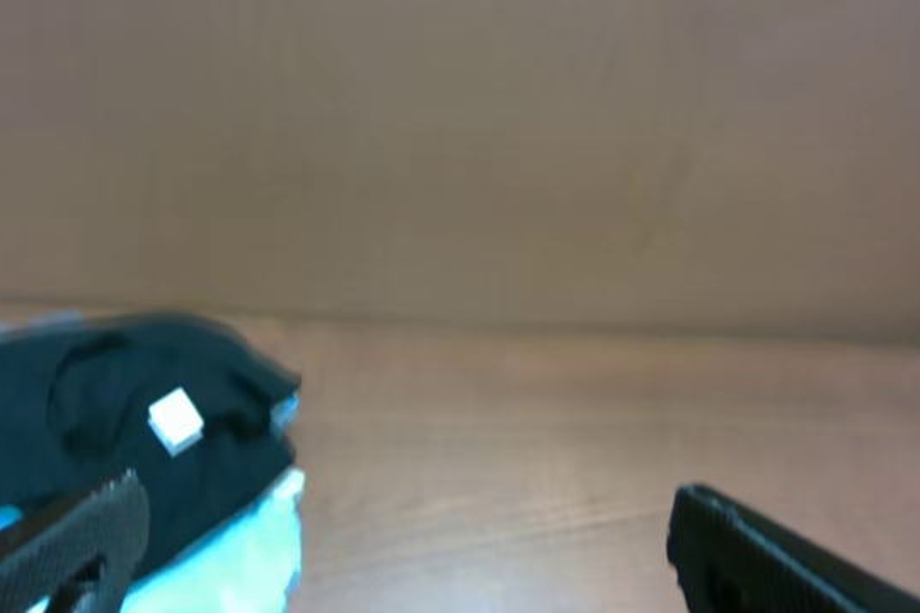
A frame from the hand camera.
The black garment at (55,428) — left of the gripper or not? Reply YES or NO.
YES
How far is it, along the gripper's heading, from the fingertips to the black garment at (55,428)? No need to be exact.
8 inches
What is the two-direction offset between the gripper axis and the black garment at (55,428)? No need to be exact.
left by 9 inches, then down by 6 inches
